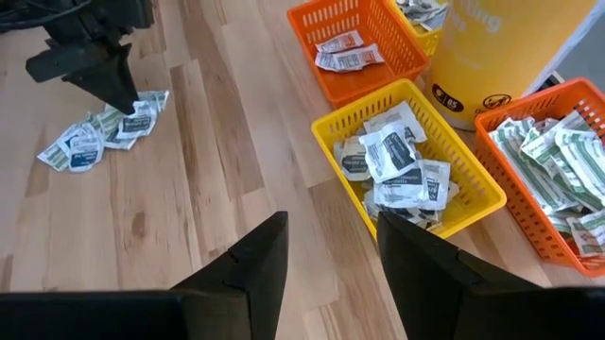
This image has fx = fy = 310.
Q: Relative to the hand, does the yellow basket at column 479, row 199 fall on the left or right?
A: Should be right.
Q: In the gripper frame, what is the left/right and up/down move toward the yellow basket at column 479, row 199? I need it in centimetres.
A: Go 14.6 centimetres to the right and 6.8 centimetres down.
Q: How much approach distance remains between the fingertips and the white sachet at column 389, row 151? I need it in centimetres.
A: 18.5 centimetres along the approach axis.
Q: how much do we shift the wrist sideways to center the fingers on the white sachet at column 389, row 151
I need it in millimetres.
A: Looks like 68 millimetres to the right.
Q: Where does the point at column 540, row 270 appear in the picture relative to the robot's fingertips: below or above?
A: In the picture, the point at column 540, row 270 is below the robot's fingertips.
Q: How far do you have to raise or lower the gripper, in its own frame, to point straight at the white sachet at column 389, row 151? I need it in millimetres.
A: For the arm to point straight at the white sachet at column 389, row 151, its up/down shift in the end effector's frame is 32 millimetres down.
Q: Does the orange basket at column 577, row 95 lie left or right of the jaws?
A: I'd say right.
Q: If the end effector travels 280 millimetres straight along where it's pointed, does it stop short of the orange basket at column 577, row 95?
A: Nope.
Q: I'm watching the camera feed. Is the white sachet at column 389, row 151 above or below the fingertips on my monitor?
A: The white sachet at column 389, row 151 appears above the fingertips in the shot.
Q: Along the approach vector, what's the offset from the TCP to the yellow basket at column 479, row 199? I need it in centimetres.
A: 15.4 centimetres forward.
